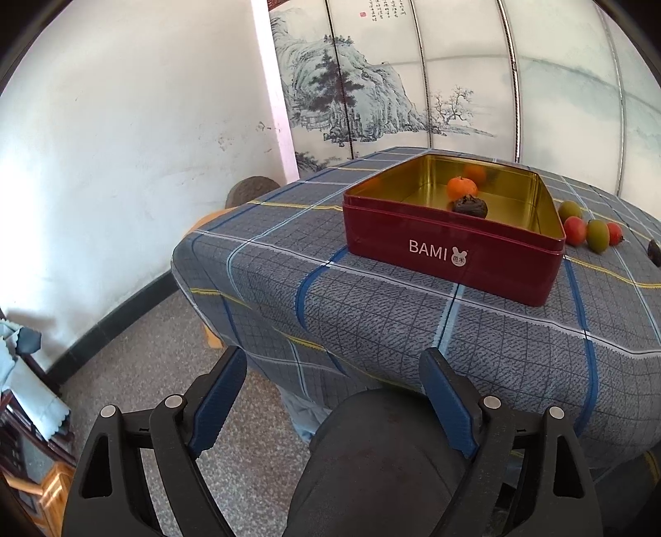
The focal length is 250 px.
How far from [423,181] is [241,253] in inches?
10.78

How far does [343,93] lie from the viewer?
3.873ft

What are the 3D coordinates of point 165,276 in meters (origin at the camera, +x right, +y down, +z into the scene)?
(-1.007, -0.023, 1.314)

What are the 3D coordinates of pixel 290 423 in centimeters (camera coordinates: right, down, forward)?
(-12.5, 44.1, 68.8)

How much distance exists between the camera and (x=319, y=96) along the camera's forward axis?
127.1 cm

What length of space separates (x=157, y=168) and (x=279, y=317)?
4.624 ft

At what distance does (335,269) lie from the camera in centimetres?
20.1

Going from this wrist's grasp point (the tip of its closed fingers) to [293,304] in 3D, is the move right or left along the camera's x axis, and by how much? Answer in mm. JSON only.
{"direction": "left", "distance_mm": 28}

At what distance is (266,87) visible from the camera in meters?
1.365

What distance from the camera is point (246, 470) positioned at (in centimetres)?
56.6

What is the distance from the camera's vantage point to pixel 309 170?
5.520 feet

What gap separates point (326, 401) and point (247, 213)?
305 millimetres

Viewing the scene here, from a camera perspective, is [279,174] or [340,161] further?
[279,174]

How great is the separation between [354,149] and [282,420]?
1.432m

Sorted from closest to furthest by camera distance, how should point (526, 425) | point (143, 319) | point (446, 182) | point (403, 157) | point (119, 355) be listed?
1. point (526, 425)
2. point (446, 182)
3. point (403, 157)
4. point (119, 355)
5. point (143, 319)

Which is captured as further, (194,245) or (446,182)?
(446,182)

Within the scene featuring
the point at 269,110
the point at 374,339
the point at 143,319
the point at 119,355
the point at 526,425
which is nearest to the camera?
the point at 526,425

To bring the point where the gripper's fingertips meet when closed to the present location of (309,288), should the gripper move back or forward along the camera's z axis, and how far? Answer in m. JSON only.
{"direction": "forward", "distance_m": 0.055}

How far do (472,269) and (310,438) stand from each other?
0.645m

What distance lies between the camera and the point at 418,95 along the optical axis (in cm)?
96.6

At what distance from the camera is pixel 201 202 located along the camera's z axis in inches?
53.55

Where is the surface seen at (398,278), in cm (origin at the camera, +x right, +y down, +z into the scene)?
(4.9, -0.2, 18.2)

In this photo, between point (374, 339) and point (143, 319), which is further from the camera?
point (143, 319)

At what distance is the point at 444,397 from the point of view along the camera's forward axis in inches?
3.06

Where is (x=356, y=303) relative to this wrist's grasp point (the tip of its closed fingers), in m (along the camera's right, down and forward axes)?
(0.016, -0.020, 0.034)

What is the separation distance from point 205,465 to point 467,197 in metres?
0.926

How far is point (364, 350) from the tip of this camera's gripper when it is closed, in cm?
3.5
